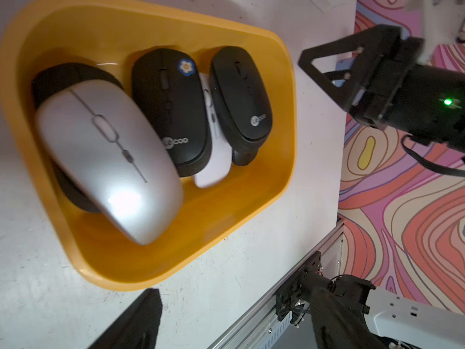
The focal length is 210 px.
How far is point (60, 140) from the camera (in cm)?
10.9
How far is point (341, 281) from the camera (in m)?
0.423
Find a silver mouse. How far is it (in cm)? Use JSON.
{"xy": [102, 141], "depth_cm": 12.0}
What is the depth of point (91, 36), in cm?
12.7
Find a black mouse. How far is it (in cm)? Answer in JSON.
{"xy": [168, 95], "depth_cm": 16.1}
